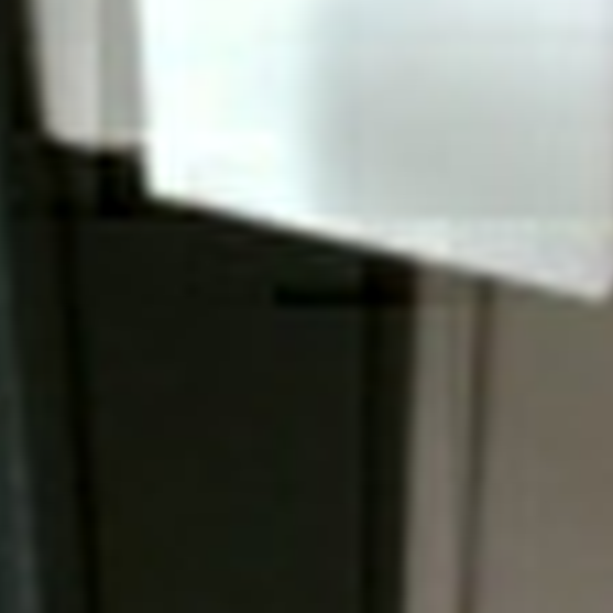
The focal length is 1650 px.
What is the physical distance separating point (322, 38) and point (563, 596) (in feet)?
0.378

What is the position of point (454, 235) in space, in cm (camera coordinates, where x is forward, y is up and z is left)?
(9.3, 0.4, -0.8)

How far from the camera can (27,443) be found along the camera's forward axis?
0.122 m

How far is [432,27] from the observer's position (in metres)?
0.088

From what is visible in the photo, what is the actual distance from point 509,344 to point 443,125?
0.250 ft

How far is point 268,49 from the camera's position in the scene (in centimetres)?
9.4

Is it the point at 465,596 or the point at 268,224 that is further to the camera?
the point at 465,596

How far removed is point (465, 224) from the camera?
0.304ft

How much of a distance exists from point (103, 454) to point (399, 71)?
48mm

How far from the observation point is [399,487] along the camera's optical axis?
160 mm

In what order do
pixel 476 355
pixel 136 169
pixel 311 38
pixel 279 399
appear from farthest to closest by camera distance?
pixel 476 355
pixel 279 399
pixel 136 169
pixel 311 38

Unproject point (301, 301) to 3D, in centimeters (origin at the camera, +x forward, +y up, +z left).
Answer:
(13.9, 0.0, 0.0)

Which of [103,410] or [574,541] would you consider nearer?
[103,410]

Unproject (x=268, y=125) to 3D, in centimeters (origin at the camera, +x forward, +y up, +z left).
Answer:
(9.7, 1.1, 0.2)

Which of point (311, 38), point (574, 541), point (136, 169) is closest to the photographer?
point (311, 38)

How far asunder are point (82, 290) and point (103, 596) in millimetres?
28

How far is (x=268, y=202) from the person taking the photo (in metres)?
0.099

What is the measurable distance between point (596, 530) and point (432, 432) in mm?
41

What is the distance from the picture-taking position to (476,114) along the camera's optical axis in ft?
0.293

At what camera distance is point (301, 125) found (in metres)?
0.095

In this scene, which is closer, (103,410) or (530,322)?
(103,410)

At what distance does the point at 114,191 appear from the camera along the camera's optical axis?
0.388ft
